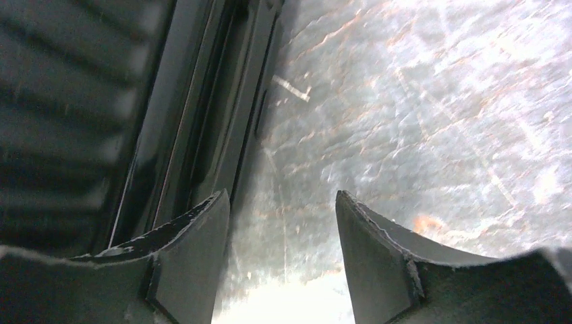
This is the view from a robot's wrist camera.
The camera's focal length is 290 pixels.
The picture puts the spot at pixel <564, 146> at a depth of 18cm.
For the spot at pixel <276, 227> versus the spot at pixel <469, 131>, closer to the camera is the spot at pixel <469, 131>.
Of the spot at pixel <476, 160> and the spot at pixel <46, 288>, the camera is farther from the spot at pixel <476, 160>.
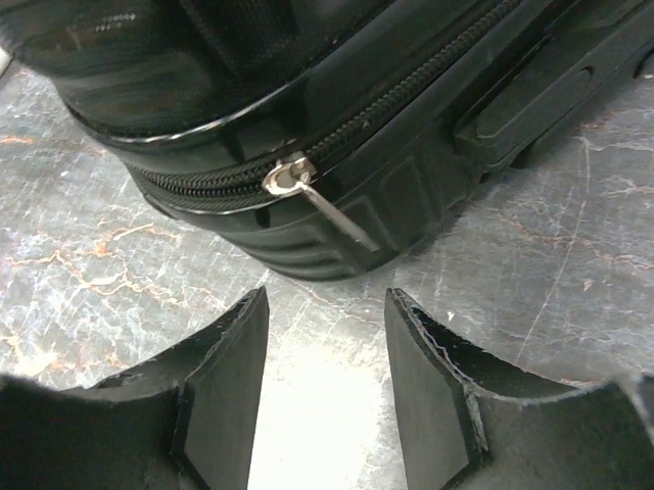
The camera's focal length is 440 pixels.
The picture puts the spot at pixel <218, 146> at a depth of 11cm.
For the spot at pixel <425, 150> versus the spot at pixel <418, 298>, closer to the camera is the spot at pixel <425, 150>.
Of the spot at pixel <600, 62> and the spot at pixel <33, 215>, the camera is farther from the spot at pixel <33, 215>.
